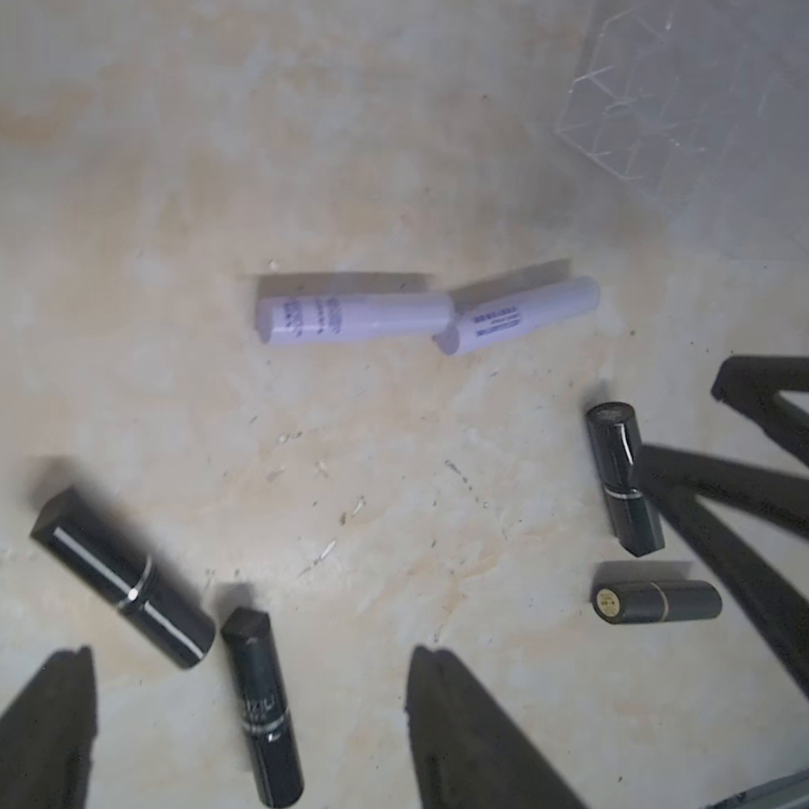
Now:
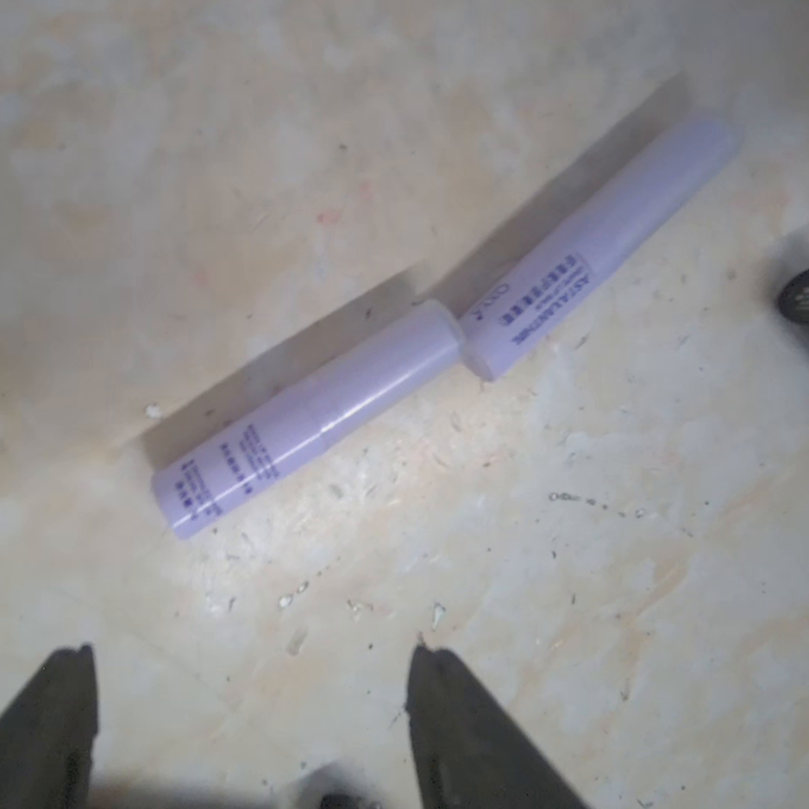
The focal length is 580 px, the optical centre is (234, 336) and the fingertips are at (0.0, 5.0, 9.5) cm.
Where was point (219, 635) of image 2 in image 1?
[235, 437]
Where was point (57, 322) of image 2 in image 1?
[253, 179]
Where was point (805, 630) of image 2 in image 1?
[542, 650]
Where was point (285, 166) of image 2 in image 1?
[398, 178]
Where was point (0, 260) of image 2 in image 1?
[244, 127]
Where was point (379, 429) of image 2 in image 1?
[380, 357]
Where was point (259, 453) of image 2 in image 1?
[337, 312]
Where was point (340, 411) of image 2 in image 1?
[382, 317]
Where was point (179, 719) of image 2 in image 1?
[184, 485]
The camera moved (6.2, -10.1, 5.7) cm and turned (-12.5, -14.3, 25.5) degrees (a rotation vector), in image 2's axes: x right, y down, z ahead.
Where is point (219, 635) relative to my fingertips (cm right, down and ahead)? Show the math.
Match in image 1: (235, 437)
Lens distortion: small
With the camera's turn undone = (235, 437) rotated by (12.5, 14.3, -25.5) degrees = (395, 271)
Disparity in y = 271 - 635 = -364 px
Pixels from centre = 271 - 336 = -65 px
Depth = (focal length * move down - pixels from centre * move ahead) / disparity = (580 * (-10.1) - (-65) * 5.7) / (-364) = (-5858 - (-370.5)) / (-364) = -5487.5 / (-364) = 15.1 cm
Right of the camera ~ -0.4 cm
Down from the camera ~ 7.2 cm
Offset = (right, down, depth) - fingertips = (-0.4, 7.2, 15.1) - (0.0, 5.0, 9.5) = (-0.4, 2.2, 5.6) cm
Would the fingertips close on that exact spot? no
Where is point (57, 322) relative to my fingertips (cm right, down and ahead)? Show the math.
Match in image 1: (253, 179)
Lens distortion: small
With the camera's turn undone = (253, 179) rotated by (12.5, 14.3, -25.5) degrees = (297, 4)
Disparity in y = 4 - 322 = -318 px
Pixels from centre = 4 - 336 = -332 px
Depth = (focal length * move down - pixels from centre * move ahead) / disparity = (580 * (-10.1) - (-332) * 5.7) / (-318) = (-5858 - (-1892.4)) / (-318) = -3965.6 / (-318) = 12.5 cm
Right of the camera = (x - centre x) * depth / focal length = (57 - 234) * 12.5 / 580 = -3.8 cm
Down from the camera = (y - centre y) * depth / focal length = (322 - 336) * 12.5 / 580 = -0.3 cm
Offset = (right, down, depth) - fingertips = (-3.8, -0.3, 12.5) - (0.0, 5.0, 9.5) = (-3.8, -5.3, 3.0) cm
Would the fingertips close on that exact spot? no
